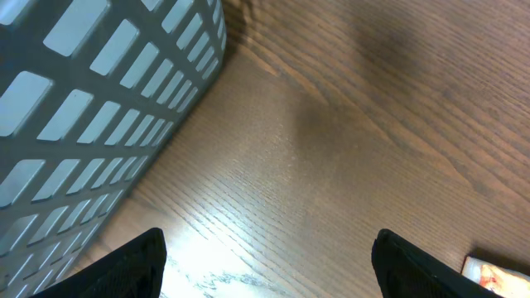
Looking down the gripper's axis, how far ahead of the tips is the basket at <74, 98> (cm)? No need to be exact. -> 4
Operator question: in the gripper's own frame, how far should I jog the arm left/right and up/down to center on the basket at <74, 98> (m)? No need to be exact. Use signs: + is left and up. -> [0.08, 0.04]
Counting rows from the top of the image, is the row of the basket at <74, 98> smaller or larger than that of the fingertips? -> smaller
